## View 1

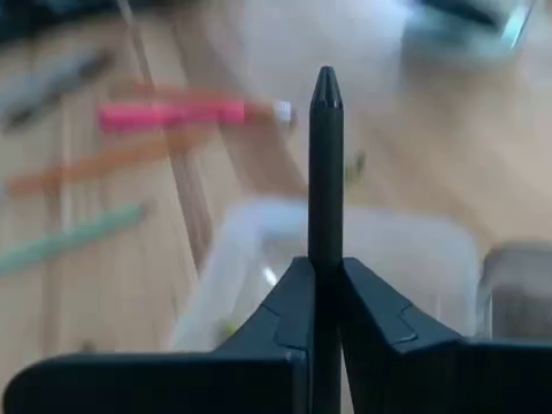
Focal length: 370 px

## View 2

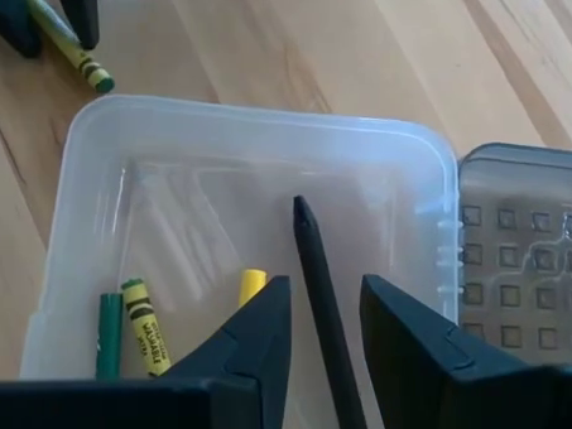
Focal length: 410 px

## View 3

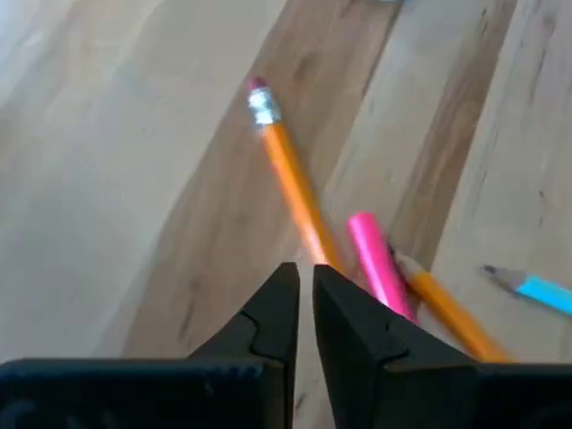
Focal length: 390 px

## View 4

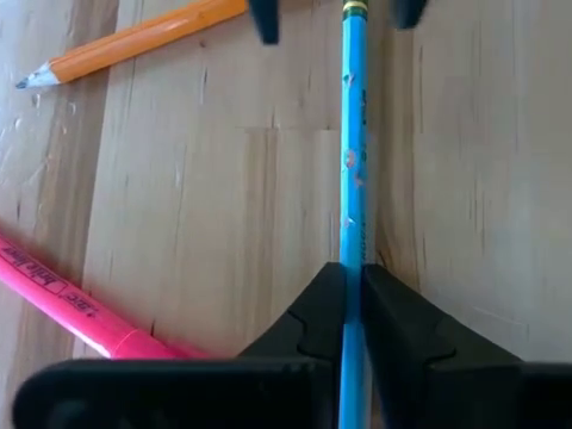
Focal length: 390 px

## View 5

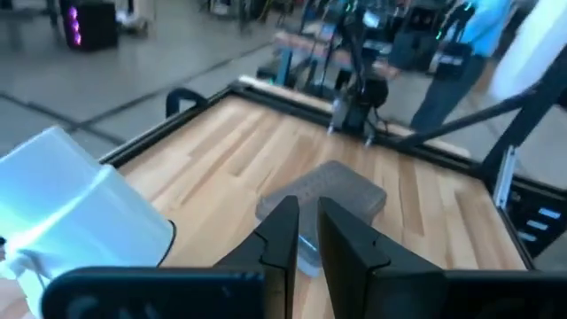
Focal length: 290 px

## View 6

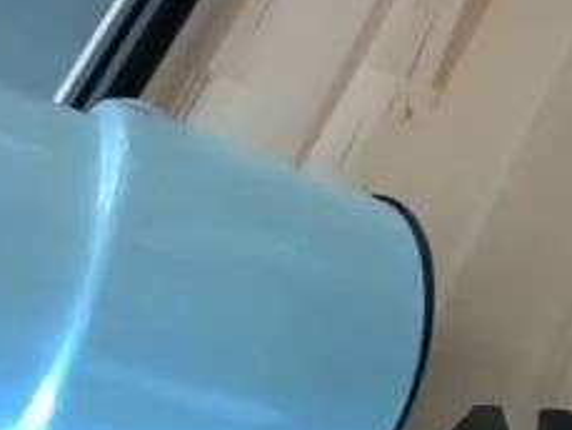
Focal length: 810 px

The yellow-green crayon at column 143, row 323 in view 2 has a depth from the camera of 15.0 centimetres.
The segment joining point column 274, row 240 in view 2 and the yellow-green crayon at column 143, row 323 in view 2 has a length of 5.9 centimetres.
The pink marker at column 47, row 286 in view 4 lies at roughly 10.5 centimetres from the camera.
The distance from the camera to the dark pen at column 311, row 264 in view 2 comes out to 16.4 centimetres.
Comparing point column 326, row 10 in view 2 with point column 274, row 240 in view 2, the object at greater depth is point column 326, row 10 in view 2.
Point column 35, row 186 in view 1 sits 30.1 centimetres from the camera.
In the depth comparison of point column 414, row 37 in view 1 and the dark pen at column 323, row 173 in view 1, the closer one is the dark pen at column 323, row 173 in view 1.
